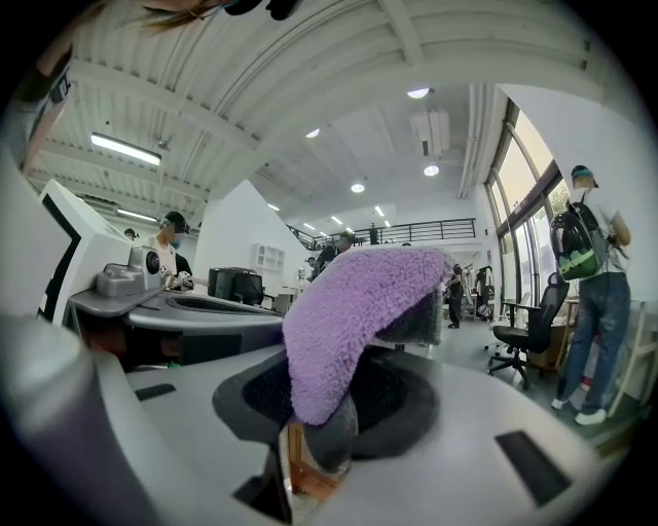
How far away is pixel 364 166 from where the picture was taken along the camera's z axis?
15.213 feet

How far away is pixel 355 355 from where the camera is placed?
0.063 meters

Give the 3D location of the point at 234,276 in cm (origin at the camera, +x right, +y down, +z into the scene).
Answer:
(-144.9, 18.0, 216.4)

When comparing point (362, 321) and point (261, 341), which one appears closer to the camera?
point (362, 321)

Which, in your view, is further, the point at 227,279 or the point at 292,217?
the point at 292,217

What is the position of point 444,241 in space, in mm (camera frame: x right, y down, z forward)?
(3893, -786, 4506)

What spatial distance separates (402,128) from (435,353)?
193.36 inches

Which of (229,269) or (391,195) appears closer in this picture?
(229,269)

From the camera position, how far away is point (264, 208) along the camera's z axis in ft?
13.010

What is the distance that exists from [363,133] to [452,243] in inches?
172.73

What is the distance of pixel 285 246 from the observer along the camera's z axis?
4575mm

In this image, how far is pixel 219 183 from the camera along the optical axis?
2127 millimetres

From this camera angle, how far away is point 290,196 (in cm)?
607.7

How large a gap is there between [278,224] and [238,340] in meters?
4.735

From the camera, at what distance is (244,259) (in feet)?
10.951

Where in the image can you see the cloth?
[350,318]

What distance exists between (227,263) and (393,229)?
5.514 metres

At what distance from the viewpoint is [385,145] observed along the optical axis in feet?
12.045
